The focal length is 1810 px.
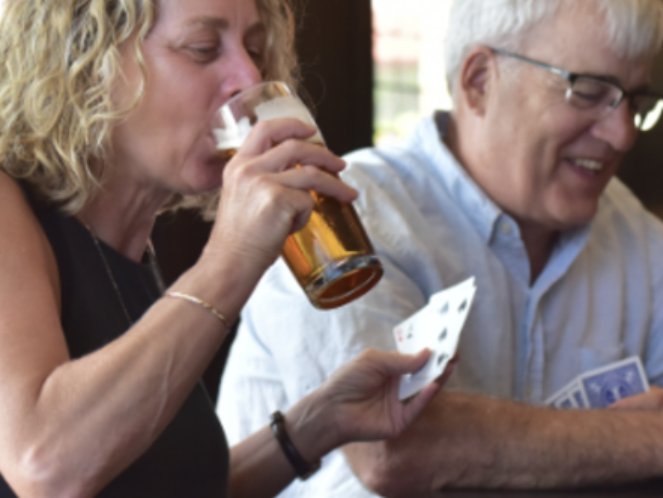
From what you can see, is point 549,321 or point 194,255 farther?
point 194,255

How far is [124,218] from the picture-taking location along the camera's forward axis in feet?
6.39

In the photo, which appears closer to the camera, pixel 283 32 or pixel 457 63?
pixel 283 32

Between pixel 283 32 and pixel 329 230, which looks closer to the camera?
pixel 329 230

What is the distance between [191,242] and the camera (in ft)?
16.7

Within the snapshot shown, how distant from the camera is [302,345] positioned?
7.19 ft

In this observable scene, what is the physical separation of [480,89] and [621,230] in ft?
1.06

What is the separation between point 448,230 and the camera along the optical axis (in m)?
2.44

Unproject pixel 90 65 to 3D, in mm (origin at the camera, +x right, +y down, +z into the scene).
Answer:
(-249, -190, 1868)

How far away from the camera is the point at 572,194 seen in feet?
8.15

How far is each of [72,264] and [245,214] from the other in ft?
0.79

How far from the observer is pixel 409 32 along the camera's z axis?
644cm

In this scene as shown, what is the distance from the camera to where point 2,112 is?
1.91 meters

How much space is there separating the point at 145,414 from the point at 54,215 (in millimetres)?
355

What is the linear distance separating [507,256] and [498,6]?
1.14 feet

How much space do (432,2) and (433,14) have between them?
0.04m

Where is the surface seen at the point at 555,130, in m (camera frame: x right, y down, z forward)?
(0.30, -0.16, 2.45)

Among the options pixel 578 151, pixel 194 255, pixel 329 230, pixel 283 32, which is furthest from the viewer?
pixel 194 255

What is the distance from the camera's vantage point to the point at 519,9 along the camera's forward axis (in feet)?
8.19

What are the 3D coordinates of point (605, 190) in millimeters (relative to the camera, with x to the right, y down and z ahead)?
(399, -86, 2670)

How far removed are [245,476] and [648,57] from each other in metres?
0.93

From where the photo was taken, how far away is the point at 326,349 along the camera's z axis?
7.16ft

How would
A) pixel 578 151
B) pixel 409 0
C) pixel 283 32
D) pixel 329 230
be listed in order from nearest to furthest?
1. pixel 329 230
2. pixel 283 32
3. pixel 578 151
4. pixel 409 0
